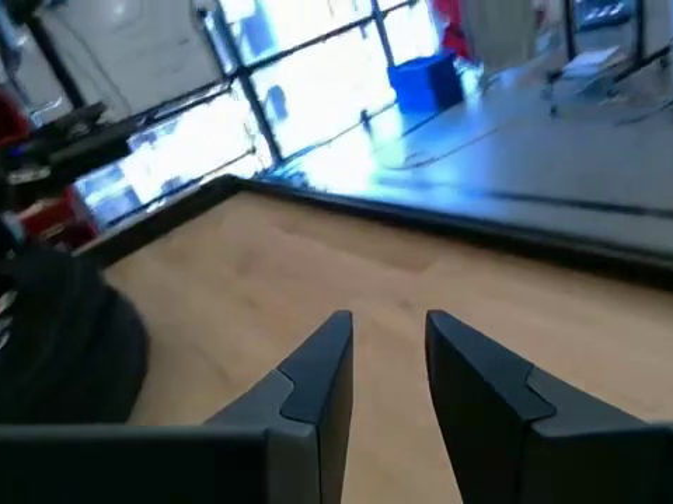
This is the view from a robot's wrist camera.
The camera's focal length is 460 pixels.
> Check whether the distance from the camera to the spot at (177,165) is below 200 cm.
no
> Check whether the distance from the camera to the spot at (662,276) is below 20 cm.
no
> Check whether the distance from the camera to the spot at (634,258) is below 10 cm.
no
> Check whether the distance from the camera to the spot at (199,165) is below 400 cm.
yes
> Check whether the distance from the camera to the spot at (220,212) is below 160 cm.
yes
